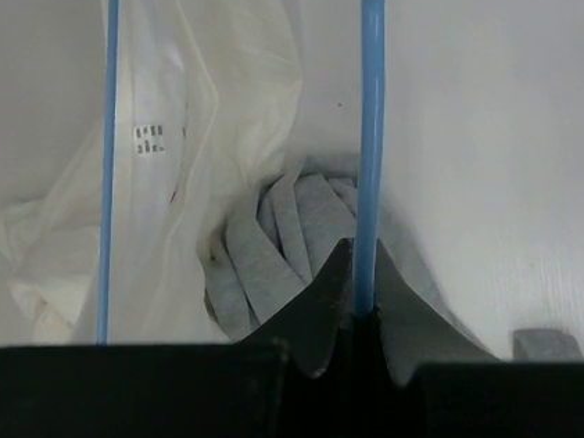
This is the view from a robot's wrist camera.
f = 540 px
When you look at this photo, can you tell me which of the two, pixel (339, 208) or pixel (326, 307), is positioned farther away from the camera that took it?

pixel (339, 208)

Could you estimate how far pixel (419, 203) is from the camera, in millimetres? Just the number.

479

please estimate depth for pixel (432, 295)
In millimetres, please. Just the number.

469

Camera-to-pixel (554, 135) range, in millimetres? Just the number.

467

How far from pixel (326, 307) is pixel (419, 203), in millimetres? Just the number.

399

